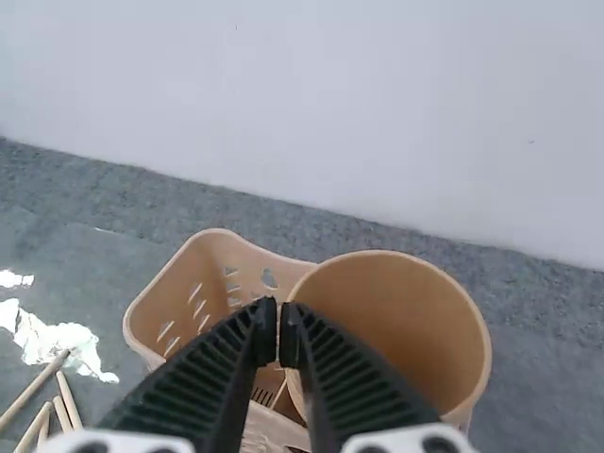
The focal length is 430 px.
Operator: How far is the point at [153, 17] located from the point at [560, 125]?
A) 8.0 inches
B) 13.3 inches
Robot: B
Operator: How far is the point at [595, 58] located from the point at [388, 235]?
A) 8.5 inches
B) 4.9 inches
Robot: A
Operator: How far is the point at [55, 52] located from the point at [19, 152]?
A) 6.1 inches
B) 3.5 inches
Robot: A
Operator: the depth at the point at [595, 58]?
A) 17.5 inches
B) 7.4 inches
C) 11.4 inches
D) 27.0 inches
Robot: C
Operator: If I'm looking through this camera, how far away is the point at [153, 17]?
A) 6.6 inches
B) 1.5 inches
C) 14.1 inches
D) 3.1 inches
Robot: C
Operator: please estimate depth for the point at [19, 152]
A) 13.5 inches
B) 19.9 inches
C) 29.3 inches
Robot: B
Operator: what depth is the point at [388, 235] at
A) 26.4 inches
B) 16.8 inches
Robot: B
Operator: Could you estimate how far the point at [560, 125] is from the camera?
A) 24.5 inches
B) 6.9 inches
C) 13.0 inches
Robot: C
